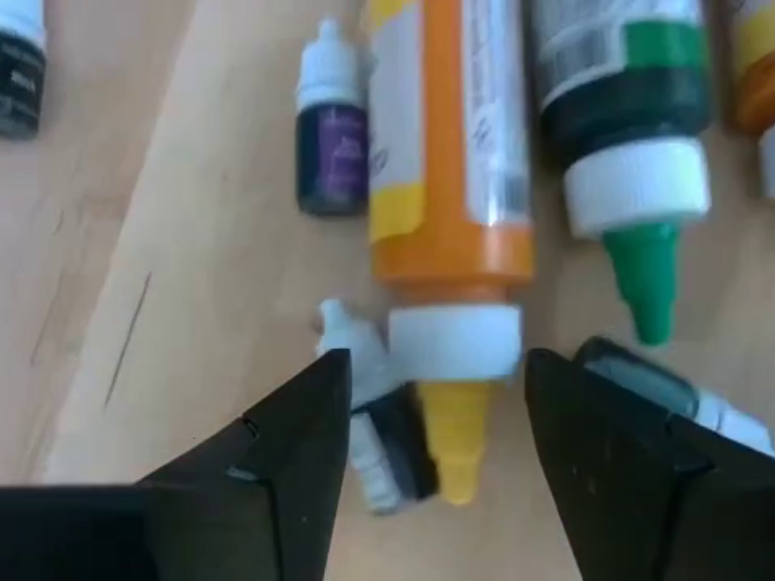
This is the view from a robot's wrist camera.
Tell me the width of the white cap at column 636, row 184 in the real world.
1.6 cm
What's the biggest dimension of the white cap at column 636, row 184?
2.9 cm
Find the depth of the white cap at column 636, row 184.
10.5 cm
